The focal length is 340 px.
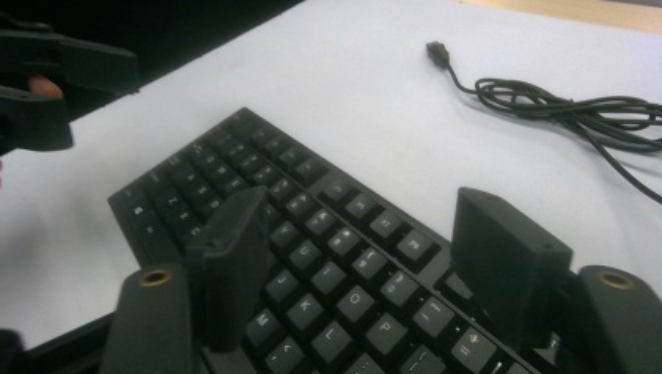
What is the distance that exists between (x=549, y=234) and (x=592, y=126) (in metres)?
0.189

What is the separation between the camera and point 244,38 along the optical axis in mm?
427

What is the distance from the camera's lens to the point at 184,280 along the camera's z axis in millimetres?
64

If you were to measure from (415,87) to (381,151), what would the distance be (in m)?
0.083

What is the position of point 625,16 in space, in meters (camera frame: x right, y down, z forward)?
(0.284, -0.165, 0.330)

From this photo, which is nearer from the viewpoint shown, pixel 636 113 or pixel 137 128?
pixel 636 113

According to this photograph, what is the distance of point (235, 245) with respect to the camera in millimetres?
69

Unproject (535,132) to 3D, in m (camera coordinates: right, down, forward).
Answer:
(0.140, -0.037, 0.233)

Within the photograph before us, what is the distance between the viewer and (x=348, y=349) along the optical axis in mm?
143

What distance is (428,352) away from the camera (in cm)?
13.5

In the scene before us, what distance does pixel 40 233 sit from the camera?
0.258 metres

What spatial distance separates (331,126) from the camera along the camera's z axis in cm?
27.9

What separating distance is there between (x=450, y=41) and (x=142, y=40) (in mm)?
355

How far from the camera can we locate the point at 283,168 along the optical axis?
0.227m

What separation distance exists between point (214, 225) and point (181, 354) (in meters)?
0.033

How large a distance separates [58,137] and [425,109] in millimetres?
233

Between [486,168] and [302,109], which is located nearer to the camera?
[486,168]

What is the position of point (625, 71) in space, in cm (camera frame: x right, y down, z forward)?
(22.2, -8.7, 25.7)

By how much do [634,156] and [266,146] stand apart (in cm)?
23.0

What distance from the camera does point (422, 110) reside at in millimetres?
270

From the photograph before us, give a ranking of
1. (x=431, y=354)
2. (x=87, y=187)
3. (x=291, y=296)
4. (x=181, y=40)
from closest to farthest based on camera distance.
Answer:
1. (x=431, y=354)
2. (x=291, y=296)
3. (x=87, y=187)
4. (x=181, y=40)

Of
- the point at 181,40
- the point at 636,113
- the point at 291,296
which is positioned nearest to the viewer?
the point at 291,296

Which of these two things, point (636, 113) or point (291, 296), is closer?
point (291, 296)
